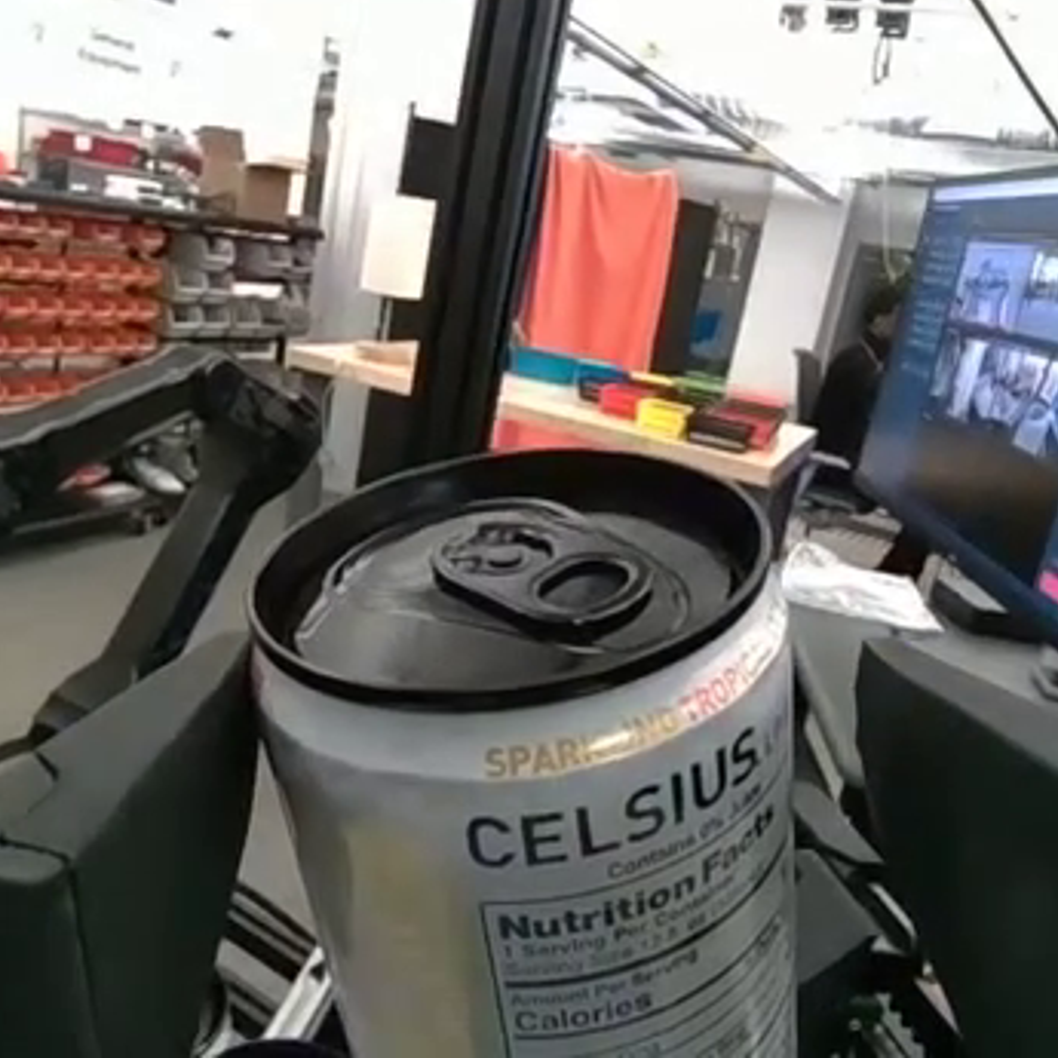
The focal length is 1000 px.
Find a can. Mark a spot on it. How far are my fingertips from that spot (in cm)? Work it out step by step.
Where the fingertips would meet: at (577, 678), depth ≈ 10.9 cm
Can: at (519, 670), depth ≈ 9.0 cm
Forward = object depth - fingertip depth = 9.0 - 10.9 = -1.9 cm
Right of the fingertips ≈ -0.7 cm
Down from the fingertips ≈ -0.4 cm
Distance = √(forward² + right² + down²) = √((-1.9)² + (-0.7)² + (-0.4)²) = 2.1 cm
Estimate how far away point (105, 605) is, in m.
3.019
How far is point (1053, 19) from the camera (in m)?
3.606
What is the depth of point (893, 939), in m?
0.216
